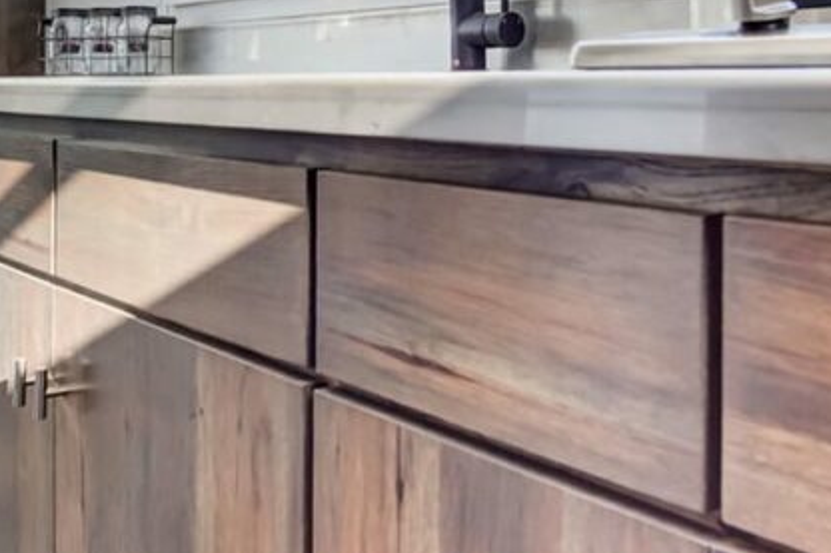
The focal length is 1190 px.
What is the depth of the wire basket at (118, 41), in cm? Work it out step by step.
Edges: (43, 41), (176, 40)
Actual size: about 24.9 cm
Apparent size = sqrt((176 - 43)^2 + (41 - 40)^2) = 133 px
Depth = focal length * actual size / apparent size = 1190 * 24.9 / 133 = 222.8 cm
